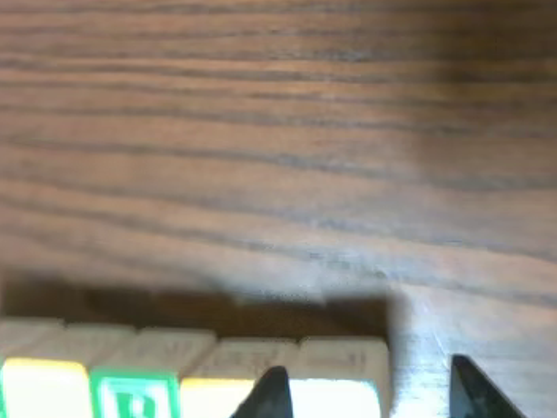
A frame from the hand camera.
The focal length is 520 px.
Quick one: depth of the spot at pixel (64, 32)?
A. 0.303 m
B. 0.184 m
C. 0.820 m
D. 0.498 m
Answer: B
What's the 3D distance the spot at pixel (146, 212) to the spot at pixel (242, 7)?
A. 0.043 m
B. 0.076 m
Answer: B
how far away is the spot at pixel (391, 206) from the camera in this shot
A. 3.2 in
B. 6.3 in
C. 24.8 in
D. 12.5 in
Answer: B
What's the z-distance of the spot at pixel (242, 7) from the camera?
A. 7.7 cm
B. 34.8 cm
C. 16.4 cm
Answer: C
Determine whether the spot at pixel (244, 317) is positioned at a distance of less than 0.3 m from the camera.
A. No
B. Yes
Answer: B
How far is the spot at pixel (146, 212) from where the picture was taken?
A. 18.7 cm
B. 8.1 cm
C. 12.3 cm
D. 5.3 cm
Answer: A
